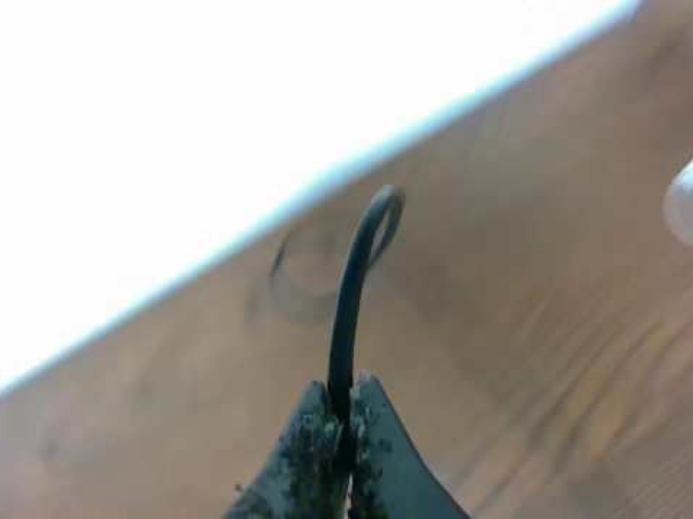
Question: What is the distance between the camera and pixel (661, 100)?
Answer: 45.7 centimeters

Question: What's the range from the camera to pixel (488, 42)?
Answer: 48.4 centimeters

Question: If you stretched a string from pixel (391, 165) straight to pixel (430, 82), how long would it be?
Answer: 9.3 centimeters

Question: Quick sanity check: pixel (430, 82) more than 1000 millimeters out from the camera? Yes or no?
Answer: no

